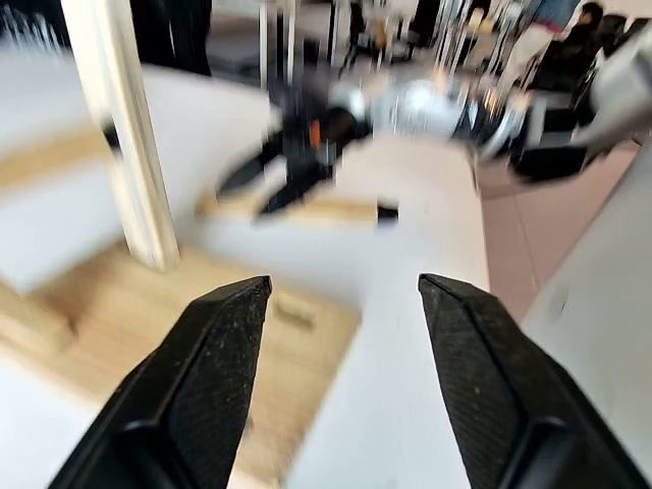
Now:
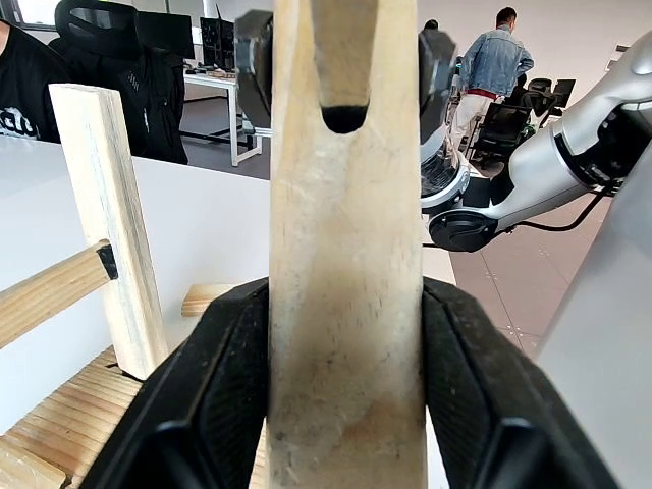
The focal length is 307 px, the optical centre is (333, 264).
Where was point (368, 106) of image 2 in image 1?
out of view
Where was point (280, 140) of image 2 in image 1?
moved
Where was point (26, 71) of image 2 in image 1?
out of view
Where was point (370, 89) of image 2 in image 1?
out of view
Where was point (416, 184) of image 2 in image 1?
moved
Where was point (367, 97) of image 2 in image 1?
out of view
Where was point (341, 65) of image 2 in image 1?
out of view
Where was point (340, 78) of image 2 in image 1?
out of view
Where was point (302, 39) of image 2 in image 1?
out of view
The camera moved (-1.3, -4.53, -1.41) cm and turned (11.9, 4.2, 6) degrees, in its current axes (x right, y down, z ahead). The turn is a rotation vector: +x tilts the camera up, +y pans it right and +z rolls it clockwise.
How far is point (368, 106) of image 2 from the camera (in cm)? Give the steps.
Match in image 1: out of view, so can't triangulate
Depth ≈ 7.2 cm
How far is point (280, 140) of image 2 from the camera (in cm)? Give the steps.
Match in image 1: it moved, so can't triangulate
Depth ≈ 7.5 cm
